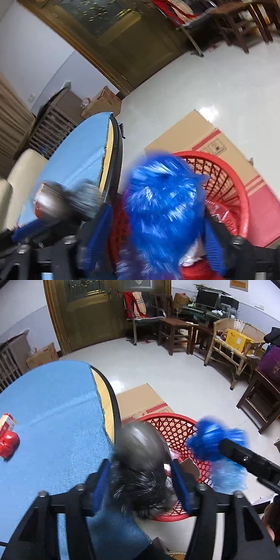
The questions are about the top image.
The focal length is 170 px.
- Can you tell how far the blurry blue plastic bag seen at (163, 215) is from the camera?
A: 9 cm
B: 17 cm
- A: 9 cm
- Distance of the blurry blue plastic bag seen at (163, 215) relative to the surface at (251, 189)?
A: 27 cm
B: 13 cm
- A: 27 cm
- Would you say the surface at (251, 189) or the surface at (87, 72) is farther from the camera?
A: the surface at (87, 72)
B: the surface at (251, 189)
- A: the surface at (87, 72)
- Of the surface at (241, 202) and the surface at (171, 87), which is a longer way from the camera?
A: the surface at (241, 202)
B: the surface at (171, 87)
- B: the surface at (171, 87)
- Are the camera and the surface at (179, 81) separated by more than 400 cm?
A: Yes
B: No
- B: No
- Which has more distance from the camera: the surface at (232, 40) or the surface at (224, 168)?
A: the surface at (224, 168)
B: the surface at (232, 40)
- B: the surface at (232, 40)
